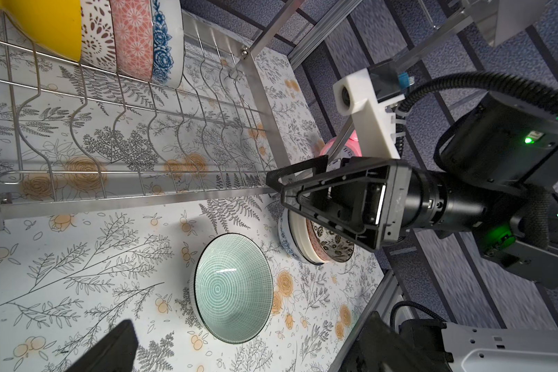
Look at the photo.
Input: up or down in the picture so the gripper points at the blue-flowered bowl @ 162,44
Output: Up, toward the blue-flowered bowl @ 162,44.
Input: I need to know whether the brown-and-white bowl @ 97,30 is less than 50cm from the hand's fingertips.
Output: Yes.
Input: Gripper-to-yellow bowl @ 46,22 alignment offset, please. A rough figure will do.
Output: Go 18cm to the left and 12cm up.
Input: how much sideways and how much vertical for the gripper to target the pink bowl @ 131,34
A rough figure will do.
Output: Roughly 12cm to the left and 12cm up.
